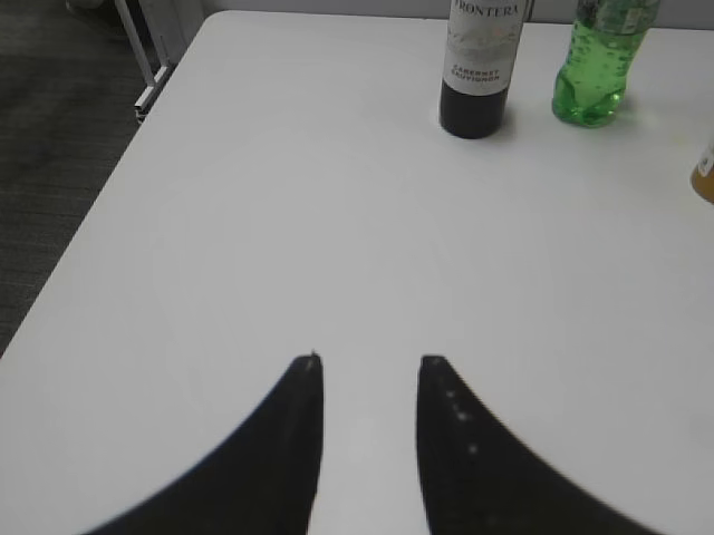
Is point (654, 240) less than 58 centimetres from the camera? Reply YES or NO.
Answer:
YES.
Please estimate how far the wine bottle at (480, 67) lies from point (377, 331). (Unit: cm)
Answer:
23.4 centimetres.
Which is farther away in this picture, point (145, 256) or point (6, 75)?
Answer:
Point (6, 75).
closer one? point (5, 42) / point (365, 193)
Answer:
Point (365, 193).
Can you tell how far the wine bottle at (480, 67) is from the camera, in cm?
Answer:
45.2 centimetres.
